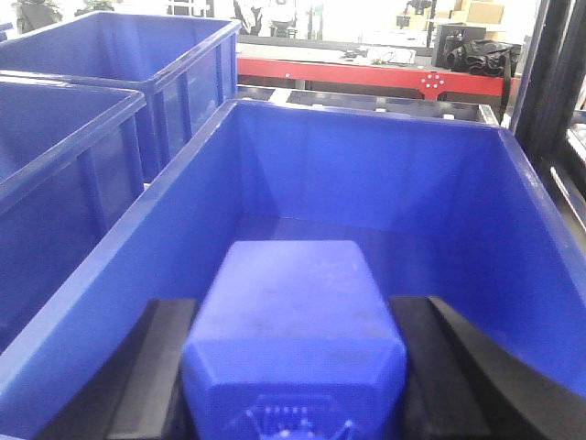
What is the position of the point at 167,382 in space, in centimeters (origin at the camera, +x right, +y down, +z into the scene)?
(-2.2, 3.1, 7.9)

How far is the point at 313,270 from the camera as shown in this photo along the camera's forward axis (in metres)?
0.106

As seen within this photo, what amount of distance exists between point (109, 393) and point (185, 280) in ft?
1.304

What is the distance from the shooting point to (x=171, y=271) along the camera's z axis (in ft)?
1.404

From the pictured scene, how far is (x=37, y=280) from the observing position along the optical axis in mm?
457

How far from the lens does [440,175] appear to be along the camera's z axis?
58.5cm

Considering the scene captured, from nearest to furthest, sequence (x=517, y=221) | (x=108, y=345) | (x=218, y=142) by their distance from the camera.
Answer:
(x=108, y=345), (x=517, y=221), (x=218, y=142)

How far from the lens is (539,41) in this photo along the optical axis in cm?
78.1

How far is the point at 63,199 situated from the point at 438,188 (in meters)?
0.443

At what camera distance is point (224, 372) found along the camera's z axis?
7.6 cm

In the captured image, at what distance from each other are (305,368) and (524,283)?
389 mm

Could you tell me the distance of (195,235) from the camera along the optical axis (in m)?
0.479

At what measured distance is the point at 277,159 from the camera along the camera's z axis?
0.617 m

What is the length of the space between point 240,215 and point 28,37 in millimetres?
553

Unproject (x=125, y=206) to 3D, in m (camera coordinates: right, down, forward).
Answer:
(-0.225, 0.003, 0.616)

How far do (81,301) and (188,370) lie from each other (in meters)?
0.246

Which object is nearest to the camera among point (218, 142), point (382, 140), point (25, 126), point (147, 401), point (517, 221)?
point (147, 401)

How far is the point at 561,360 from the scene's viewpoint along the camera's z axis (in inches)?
12.84

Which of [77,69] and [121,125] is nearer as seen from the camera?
[121,125]

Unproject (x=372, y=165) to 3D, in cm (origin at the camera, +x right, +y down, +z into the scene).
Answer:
(10.5, -5.1, 59.6)

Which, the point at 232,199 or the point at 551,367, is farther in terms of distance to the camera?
the point at 232,199

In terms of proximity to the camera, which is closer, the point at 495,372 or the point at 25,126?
the point at 495,372

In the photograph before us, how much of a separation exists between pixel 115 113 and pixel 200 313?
1.653 feet
